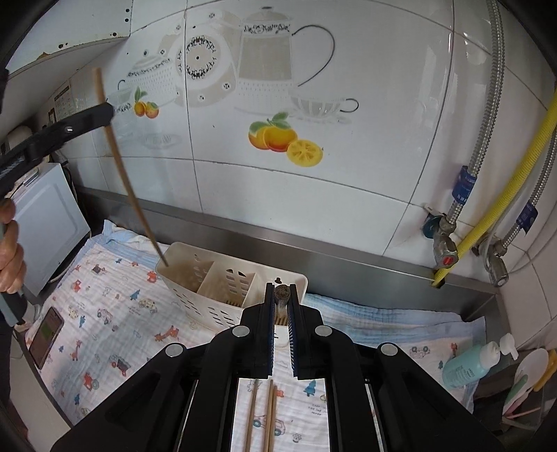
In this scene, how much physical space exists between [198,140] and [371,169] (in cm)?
24.7

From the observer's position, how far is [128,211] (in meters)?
0.422

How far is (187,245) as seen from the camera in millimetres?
284

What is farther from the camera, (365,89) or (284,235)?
(284,235)

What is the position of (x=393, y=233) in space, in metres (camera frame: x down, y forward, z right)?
(-0.005, 0.293, 0.176)

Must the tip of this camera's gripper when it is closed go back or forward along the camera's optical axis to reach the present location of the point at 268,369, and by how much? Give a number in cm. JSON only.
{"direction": "back", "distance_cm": 6.2}

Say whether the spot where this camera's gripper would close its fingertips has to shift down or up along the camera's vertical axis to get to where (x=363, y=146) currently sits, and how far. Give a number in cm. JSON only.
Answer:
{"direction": "up", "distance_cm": 14.5}

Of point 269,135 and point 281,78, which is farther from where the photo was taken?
point 269,135

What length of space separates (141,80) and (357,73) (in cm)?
31.7

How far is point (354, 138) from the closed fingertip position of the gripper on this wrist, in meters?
0.201

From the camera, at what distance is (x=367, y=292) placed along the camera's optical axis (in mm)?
357

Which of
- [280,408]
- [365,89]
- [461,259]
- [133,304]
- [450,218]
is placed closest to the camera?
[365,89]

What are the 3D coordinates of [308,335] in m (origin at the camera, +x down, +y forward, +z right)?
(0.040, 0.079, 0.012)

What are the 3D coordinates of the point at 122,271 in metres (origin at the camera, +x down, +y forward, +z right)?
(0.081, 0.397, -0.361)

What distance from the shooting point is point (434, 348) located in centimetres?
29.8

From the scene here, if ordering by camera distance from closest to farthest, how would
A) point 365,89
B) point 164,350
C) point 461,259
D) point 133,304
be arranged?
point 164,350 < point 365,89 < point 461,259 < point 133,304

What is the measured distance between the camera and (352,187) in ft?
0.883

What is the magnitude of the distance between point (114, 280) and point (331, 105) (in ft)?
1.738

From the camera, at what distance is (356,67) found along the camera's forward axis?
6.49 inches

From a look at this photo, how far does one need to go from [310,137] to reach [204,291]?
0.241 meters

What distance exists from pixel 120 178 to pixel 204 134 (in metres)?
0.292

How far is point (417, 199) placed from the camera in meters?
0.244

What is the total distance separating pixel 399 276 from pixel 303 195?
0.678ft

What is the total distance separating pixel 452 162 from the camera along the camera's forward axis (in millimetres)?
192

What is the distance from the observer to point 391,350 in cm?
6.3

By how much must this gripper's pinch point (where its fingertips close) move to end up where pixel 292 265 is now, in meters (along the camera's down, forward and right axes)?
(0.013, 0.235, 0.025)
